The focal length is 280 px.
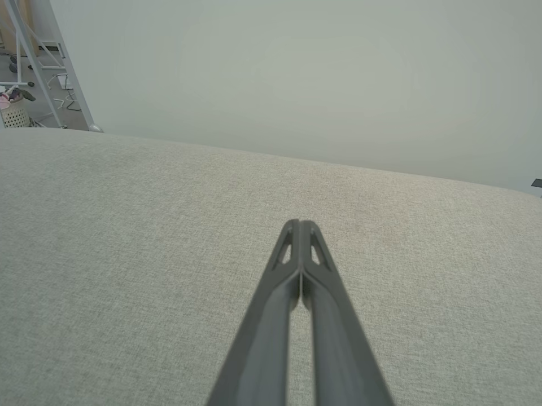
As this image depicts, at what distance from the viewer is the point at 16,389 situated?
196 mm

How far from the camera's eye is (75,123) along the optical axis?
1.485 meters

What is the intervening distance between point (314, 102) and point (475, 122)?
1.087 ft

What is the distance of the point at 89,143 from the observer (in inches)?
19.00

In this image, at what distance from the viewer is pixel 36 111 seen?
1.576m

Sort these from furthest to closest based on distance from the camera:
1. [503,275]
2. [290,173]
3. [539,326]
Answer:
[290,173]
[503,275]
[539,326]

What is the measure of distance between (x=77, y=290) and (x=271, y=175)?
26.0 centimetres

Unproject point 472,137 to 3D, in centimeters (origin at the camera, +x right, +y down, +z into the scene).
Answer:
(42.2, -13.8, 54.8)

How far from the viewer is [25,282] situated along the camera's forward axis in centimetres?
25.9

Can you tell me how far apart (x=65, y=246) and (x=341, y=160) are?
556 millimetres

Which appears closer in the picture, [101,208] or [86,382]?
[86,382]

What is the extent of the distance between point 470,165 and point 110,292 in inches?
27.23

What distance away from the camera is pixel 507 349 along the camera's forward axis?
0.687 ft

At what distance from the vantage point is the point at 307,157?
2.255ft

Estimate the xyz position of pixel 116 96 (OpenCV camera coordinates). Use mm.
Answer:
(-406, -281, 752)

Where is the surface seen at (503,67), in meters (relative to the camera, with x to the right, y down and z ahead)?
(0.419, -0.245, 0.460)

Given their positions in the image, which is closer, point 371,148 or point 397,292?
point 397,292

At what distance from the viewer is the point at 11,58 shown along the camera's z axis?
237.2 centimetres

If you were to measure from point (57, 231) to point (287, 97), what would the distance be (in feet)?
1.589

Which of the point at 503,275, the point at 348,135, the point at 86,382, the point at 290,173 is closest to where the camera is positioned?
the point at 86,382

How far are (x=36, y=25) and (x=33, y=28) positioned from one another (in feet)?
0.160

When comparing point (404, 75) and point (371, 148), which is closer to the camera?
point (404, 75)

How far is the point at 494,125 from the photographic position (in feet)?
1.710
